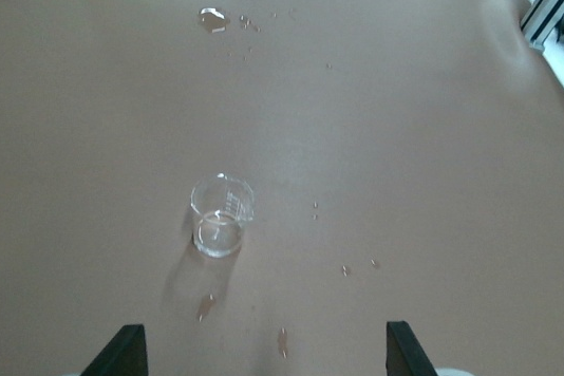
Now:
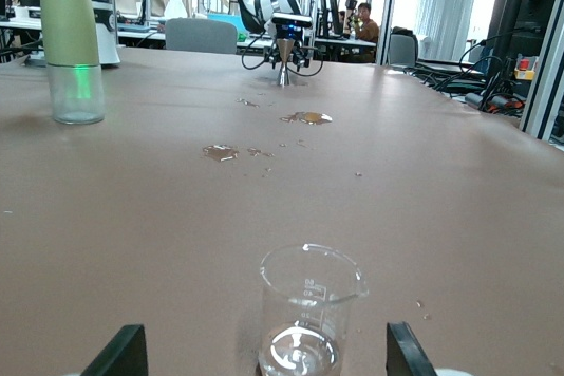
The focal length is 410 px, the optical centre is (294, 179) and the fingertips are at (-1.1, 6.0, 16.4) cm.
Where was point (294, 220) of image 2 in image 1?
[252, 120]
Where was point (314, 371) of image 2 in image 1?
[224, 244]
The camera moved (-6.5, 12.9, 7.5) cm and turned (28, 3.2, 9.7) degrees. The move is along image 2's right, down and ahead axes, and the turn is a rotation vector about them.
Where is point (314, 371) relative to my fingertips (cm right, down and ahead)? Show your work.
In image 1: (224, 244)
Lens distortion: small
Corrected for the turn = (224, 244) rotated by (-28, -3.2, -9.7) degrees = (215, 507)
Disparity in y = 507 - 371 = 136 px
Pixels from centre = 507 - 179 = 328 px
Depth = (focal length * move down - pixels from centre * move ahead) / disparity = (410 * 12.9 - 328 * 7.5) / 136 = (5289 - 2460) / 136 = 2829 / 136 = 20.8 cm
Right of the camera = (x - centre x) * depth / focal length = (314 - 294) * 20.8 / 410 = 1.0 cm
Down from the camera = (y - centre y) * depth / focal length = (371 - 179) * 20.8 / 410 = 9.7 cm
From the fingertips = (right, down, depth) - fingertips = (1.0, 9.7, 20.8) - (-1.1, 6.0, 16.4) = (2.1, 3.7, 4.4) cm
If I closed now, would that point be between the fingertips? no
